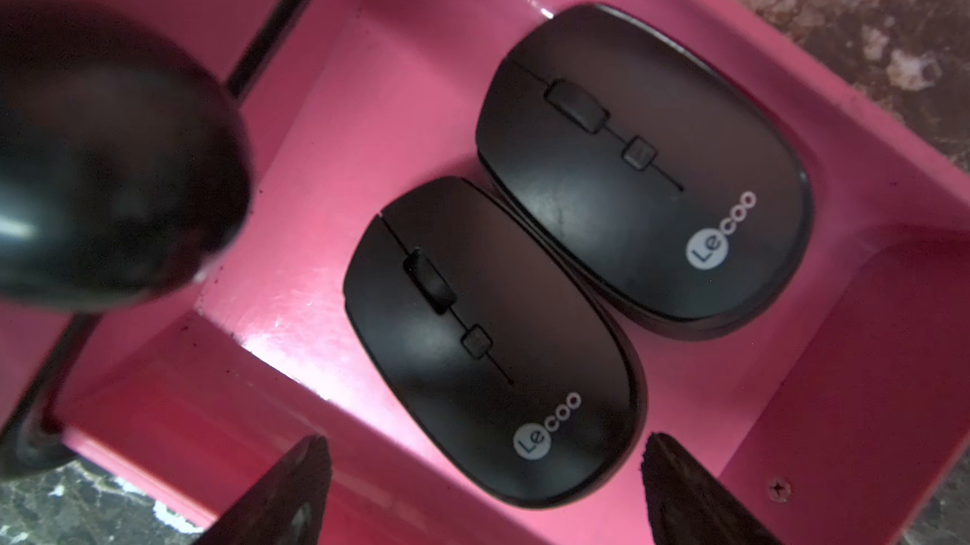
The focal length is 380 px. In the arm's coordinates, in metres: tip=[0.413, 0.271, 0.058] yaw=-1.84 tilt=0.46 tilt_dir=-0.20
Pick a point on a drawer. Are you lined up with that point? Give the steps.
Drawer: pixel (907, 369)
Going straight down, the gripper lands at: (485, 446)
Offset right in the picture ≈ 0.111 m
Offset up in the picture ≈ 0.019 m
Picture right, in the arm's axes = (cos(yaw), sin(yaw)) = (cos(-1.84), sin(-1.84)) = (-0.266, -0.964)
Picture up, in the arm's axes = (-sin(yaw), cos(yaw)) = (0.964, -0.266)
Move = offset right * picture right + offset up * picture up = 0.111 * (-0.266, -0.964) + 0.019 * (0.964, -0.266) = (-0.011, -0.112) m
Target = tip + move = (0.413, 0.271) + (-0.011, -0.112) = (0.402, 0.159) m
Distance to move = sqrt((-0.011)^2 + (-0.112)^2) = 0.113 m
Lined up (within 0.02 m)? 0.113 >= 0.02, so no
